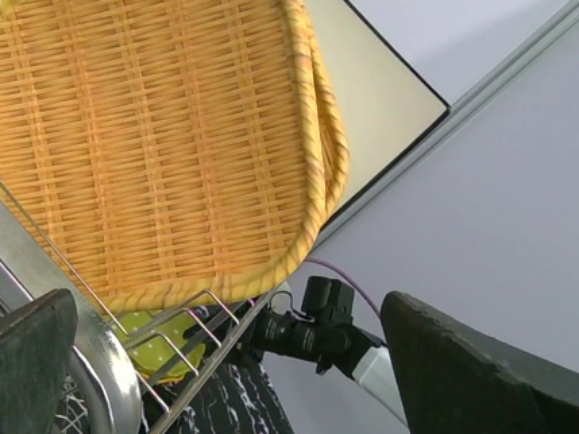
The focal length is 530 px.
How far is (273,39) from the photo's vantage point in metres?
0.291

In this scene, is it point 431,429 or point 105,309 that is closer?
point 431,429

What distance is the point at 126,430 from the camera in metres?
0.154

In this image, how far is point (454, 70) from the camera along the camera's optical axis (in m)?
0.921

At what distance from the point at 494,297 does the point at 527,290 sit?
0.160 feet

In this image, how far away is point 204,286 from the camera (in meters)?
0.291

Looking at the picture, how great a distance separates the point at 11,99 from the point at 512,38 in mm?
858

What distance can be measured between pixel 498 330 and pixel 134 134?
73.1cm

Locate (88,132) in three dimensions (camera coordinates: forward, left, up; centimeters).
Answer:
(30.5, 12.0, 5.0)

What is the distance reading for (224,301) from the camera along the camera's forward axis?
0.288m

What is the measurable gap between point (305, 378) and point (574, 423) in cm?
97.2

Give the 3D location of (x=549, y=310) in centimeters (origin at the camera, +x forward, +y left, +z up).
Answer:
(83.0, -39.4, -14.4)

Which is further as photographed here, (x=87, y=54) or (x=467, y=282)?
(x=467, y=282)

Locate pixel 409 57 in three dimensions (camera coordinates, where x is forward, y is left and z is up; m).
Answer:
(0.852, -0.185, 0.249)

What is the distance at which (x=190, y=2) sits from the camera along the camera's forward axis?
11.63 inches

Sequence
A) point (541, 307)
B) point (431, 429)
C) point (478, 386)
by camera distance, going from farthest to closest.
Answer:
point (541, 307)
point (431, 429)
point (478, 386)

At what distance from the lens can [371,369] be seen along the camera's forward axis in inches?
25.81

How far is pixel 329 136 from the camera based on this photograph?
0.356 m

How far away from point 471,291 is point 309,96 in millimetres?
703

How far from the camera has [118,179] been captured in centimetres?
30.6

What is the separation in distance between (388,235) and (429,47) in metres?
0.338

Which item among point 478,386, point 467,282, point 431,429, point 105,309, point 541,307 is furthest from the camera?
point 467,282

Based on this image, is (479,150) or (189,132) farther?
(479,150)
